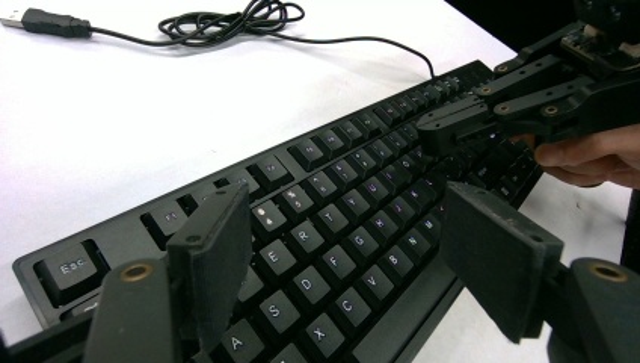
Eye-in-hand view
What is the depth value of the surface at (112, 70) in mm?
210 mm.
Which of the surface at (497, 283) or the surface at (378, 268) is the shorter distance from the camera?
The surface at (497, 283).
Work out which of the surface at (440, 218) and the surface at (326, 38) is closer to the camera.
The surface at (440, 218).
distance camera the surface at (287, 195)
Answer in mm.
169 mm.
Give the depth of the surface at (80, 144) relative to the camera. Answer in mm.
172 mm.
